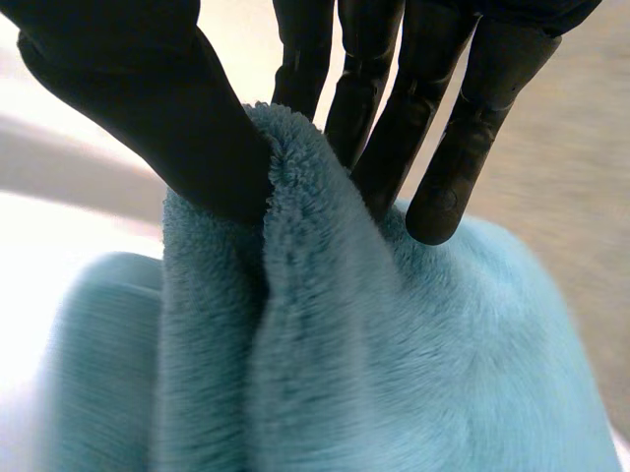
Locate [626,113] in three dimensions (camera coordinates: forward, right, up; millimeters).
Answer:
(536, 440, 167)

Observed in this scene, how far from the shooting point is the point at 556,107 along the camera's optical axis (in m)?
0.602

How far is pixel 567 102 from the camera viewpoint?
0.592 metres

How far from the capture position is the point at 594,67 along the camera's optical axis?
574 millimetres

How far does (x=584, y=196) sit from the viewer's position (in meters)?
0.557

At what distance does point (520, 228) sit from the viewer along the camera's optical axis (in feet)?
2.013

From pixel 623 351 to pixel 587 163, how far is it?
0.262 metres

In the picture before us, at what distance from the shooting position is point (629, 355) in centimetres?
49.3

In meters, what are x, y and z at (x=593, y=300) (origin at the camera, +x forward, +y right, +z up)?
(0.529, 0.388, -0.093)

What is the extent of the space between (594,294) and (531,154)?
0.760 feet

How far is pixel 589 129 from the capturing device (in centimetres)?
56.5

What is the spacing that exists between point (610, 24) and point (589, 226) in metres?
0.305

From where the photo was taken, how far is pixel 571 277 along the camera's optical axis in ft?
1.812

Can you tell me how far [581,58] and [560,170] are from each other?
0.176 m

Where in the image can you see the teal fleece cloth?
(395, 344)
